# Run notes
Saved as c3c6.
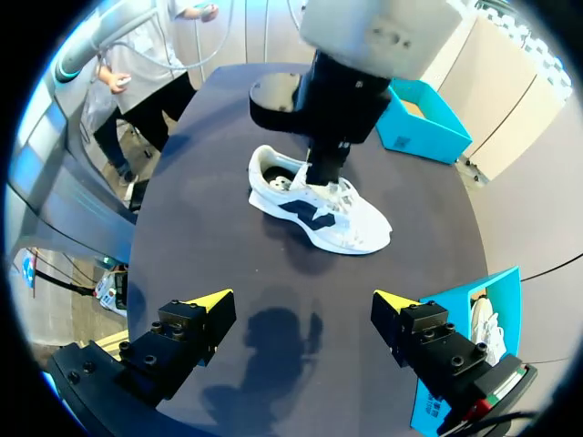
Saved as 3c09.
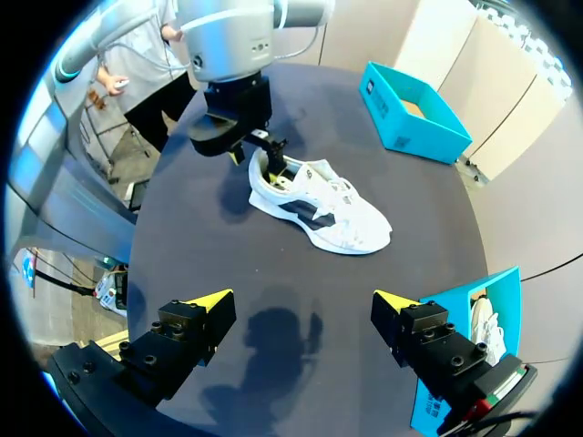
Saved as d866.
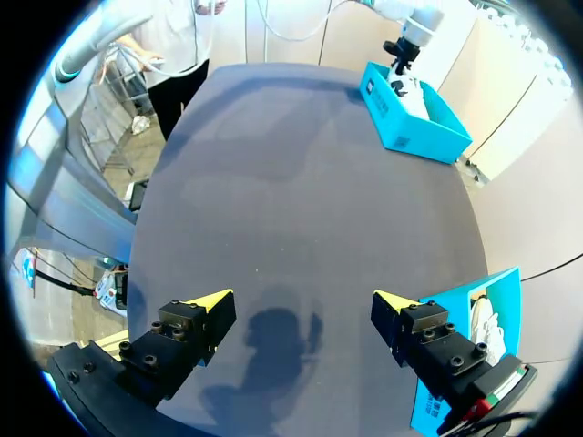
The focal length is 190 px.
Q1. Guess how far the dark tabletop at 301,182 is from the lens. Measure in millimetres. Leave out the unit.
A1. 411

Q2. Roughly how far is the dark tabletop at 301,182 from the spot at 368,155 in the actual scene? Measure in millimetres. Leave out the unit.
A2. 209

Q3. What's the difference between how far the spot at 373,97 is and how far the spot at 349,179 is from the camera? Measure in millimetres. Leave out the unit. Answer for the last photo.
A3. 78

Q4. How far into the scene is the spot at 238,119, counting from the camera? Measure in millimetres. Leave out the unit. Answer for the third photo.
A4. 475

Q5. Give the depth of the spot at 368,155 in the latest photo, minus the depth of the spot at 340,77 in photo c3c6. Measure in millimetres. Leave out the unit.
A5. 366

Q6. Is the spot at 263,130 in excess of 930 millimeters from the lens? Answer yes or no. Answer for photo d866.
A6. no

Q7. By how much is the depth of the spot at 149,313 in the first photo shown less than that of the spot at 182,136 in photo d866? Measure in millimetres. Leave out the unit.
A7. 172

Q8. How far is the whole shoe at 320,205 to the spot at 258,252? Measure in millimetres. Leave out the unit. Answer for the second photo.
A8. 144

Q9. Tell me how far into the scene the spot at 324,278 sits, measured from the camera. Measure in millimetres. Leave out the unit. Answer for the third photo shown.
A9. 340

